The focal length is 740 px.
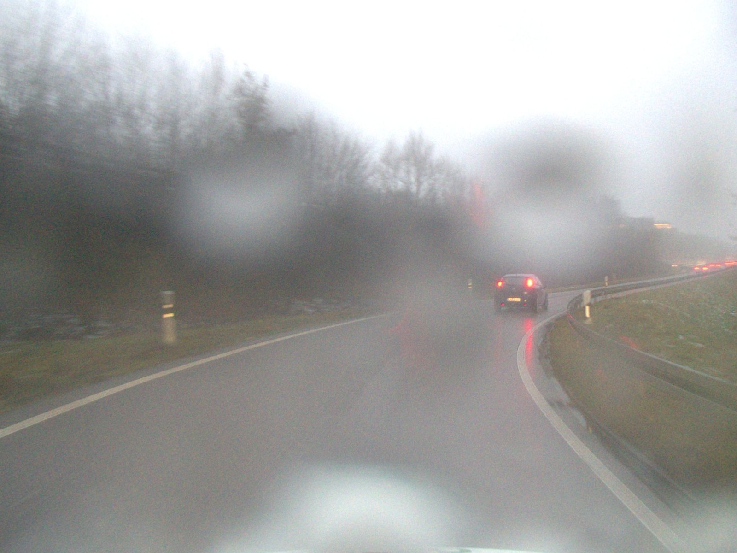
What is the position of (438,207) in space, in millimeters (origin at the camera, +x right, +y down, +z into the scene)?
(5139, -4796, 54227)

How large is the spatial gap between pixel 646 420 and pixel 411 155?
42432mm

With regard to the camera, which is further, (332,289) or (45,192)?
(332,289)

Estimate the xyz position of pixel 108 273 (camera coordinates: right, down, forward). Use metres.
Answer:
(-7.75, -0.07, 22.27)

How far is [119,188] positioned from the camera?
23.0 metres

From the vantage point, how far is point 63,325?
18200 millimetres

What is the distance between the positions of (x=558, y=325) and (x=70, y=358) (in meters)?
7.69

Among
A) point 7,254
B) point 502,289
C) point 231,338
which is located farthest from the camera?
point 502,289

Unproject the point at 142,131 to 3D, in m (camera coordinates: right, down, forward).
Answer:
(-9.18, -5.61, 30.19)

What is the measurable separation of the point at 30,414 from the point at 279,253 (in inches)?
1072

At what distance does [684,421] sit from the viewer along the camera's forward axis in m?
6.82

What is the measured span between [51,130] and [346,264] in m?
23.0

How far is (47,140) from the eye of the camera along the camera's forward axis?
1999 cm

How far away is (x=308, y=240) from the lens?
36.2 metres

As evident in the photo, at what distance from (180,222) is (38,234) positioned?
613 centimetres

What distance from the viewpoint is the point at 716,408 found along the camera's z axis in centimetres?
712

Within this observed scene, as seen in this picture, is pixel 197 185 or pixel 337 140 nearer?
pixel 197 185

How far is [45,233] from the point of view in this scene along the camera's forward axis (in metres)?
20.0

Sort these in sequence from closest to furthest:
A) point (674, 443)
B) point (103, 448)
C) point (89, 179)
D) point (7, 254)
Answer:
point (103, 448) < point (674, 443) < point (7, 254) < point (89, 179)

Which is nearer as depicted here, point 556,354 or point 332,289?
point 556,354

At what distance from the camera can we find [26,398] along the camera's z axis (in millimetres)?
7853

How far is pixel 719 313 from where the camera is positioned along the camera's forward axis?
3858cm

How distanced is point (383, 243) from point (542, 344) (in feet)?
103
